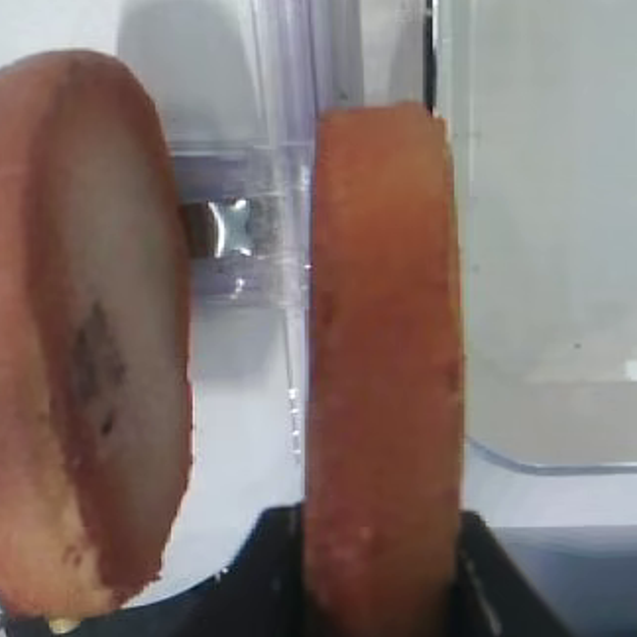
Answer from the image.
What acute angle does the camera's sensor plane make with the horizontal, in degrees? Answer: 27°
